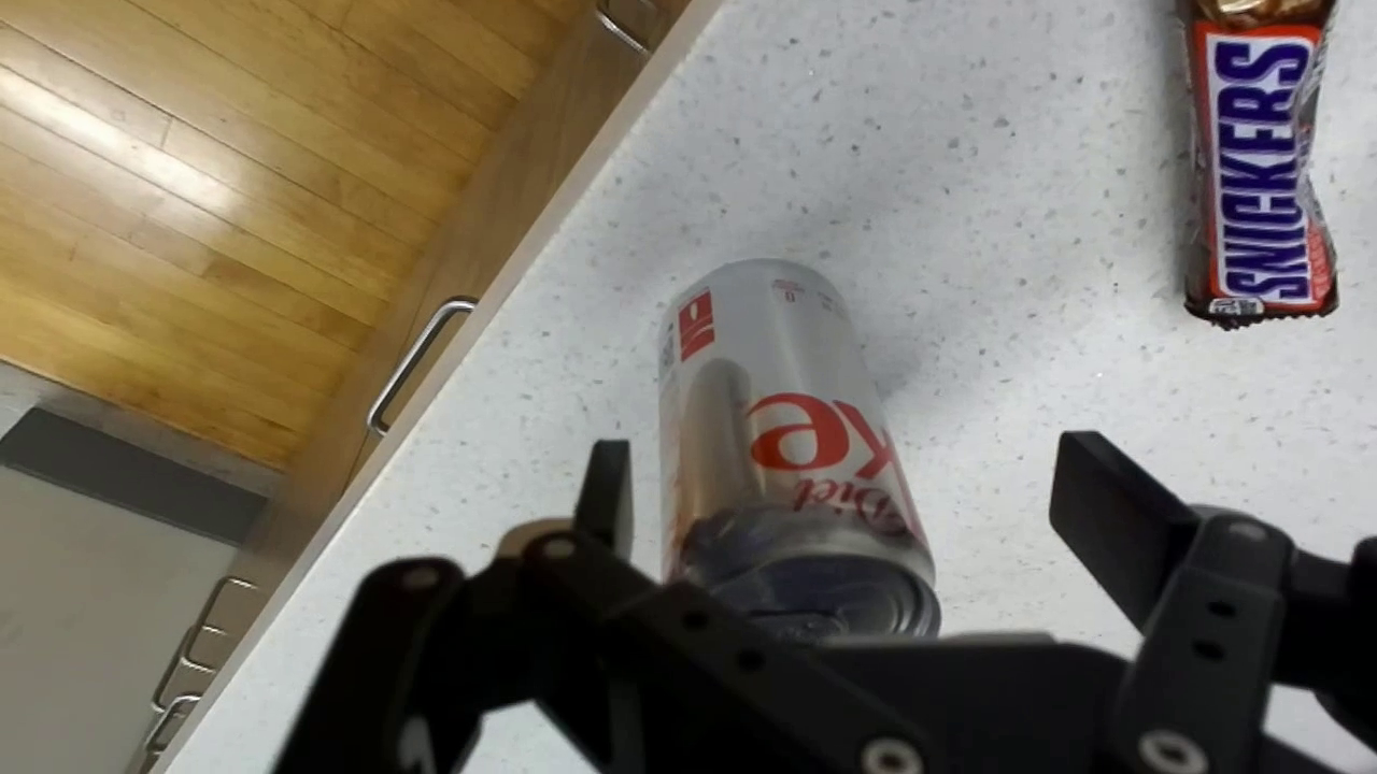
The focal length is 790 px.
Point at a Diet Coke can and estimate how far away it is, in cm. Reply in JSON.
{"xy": [796, 539], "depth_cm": 15.0}
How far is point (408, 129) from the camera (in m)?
1.06
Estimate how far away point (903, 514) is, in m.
0.16
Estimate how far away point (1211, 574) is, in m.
0.10
